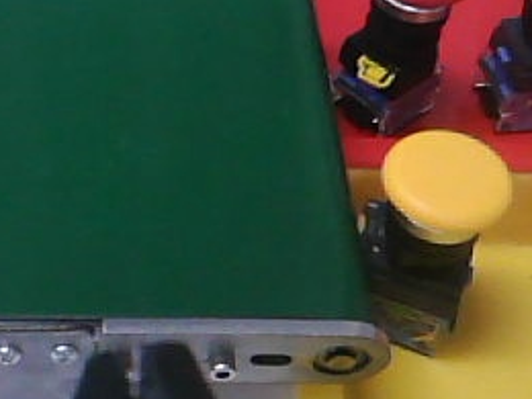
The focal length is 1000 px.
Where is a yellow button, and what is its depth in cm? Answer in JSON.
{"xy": [442, 176], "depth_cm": 29.7}
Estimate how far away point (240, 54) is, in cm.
33.8
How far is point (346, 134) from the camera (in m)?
0.405
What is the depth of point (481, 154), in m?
0.303
